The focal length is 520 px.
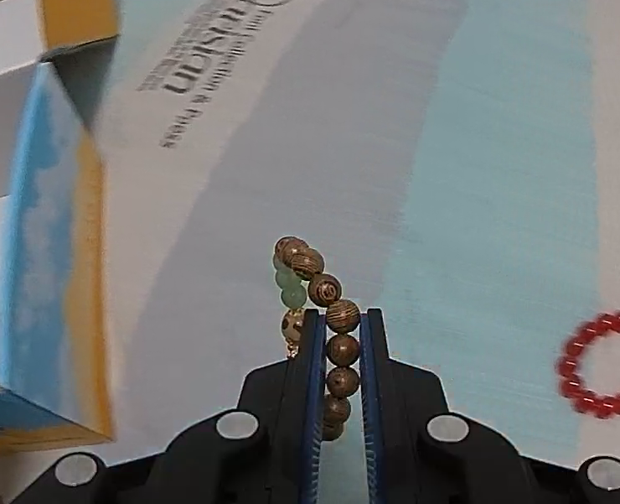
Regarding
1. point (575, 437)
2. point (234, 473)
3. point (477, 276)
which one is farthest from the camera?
point (477, 276)

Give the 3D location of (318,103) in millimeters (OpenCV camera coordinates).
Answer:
(7, -124, 422)

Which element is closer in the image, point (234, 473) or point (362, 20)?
point (234, 473)

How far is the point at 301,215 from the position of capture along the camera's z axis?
0.36 m

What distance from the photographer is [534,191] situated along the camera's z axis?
1.166 ft

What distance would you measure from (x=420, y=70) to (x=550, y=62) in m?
0.13

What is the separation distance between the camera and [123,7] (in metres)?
0.54

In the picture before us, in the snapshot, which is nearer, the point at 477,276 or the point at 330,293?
the point at 330,293

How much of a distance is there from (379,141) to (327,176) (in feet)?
0.17

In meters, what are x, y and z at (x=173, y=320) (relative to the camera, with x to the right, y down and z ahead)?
(-0.090, 0.046, 0.331)

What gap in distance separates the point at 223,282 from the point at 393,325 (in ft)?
0.38

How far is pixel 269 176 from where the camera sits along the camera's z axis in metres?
0.39

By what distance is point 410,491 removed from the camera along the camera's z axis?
6.8 centimetres

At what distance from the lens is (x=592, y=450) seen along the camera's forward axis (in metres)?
0.26

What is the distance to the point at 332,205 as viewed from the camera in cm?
36.6

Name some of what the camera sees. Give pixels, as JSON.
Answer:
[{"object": "shiny red bead bracelet", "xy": [612, 365]}, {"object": "wooden bead bracelet", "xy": [338, 325]}]

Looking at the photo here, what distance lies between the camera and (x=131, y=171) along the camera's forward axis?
0.40m

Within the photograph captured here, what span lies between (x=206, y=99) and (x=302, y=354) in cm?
38.0
